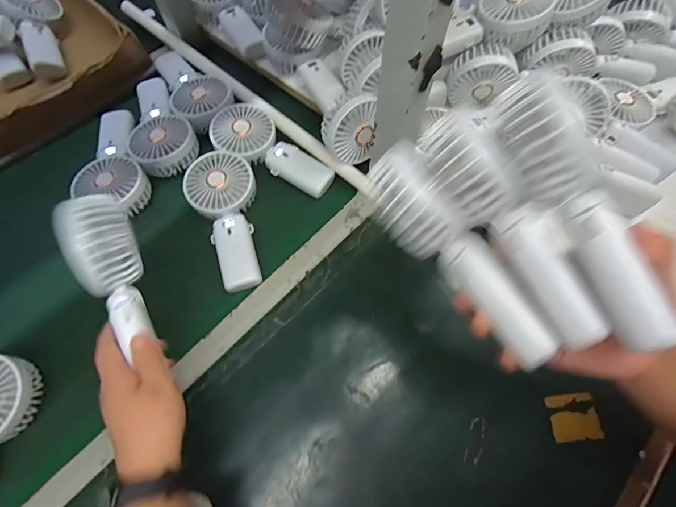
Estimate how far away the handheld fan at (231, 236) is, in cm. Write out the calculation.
Edges: (203, 154), (260, 283)
Actual size ≈ 18.0 cm
Apparent size = √((260 - 203)² + (283 - 154)²) = 141 px
Focal length ≈ 370 px
Distance from the camera = focal length × actual size / apparent size = 370 × 18.0 / 141 = 47.2 cm
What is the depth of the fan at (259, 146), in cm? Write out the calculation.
Edges: (214, 117), (334, 176)
Actual size ≈ 18.6 cm
Apparent size = √((334 - 214)² + (176 - 117)²) = 134 px
Distance from the camera = focal length × actual size / apparent size = 370 × 18.6 / 134 = 51.4 cm
